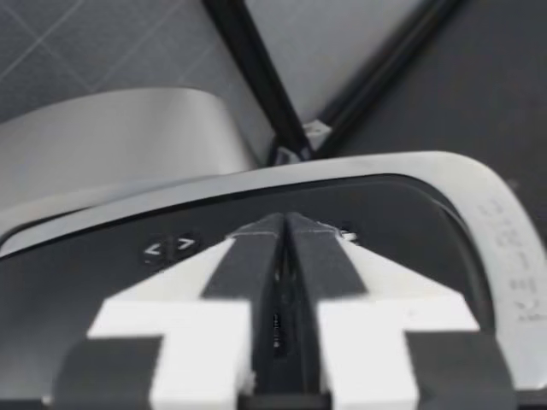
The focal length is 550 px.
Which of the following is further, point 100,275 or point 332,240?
point 100,275

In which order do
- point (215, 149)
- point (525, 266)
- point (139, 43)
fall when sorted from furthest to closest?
point (139, 43)
point (215, 149)
point (525, 266)

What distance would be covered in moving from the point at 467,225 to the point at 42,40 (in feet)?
0.76

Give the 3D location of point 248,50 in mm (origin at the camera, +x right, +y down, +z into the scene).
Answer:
(-29, -106, 381)

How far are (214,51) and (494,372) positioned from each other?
13.61 inches

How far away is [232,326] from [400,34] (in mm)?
500

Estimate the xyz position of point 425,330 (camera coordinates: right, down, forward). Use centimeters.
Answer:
(1.6, 1.5, 6.3)

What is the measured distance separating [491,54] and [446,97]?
0.199ft

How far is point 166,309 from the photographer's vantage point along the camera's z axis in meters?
0.07

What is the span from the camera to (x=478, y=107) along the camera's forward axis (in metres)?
0.50

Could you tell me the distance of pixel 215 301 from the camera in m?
0.07

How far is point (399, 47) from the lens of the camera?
516mm

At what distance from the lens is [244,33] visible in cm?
36.8

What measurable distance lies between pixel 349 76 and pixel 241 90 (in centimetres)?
13.4

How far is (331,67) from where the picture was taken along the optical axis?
0.48 metres

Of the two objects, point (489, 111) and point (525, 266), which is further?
point (489, 111)

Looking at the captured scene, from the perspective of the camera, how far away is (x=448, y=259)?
172 millimetres

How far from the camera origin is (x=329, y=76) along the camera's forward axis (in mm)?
484

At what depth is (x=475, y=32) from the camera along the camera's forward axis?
52.6 centimetres

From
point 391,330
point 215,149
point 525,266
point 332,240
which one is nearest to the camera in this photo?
point 391,330

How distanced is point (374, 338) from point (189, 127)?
0.602ft

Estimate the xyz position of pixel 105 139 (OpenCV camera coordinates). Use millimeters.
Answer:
(-76, -26, 226)

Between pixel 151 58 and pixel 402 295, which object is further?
pixel 151 58
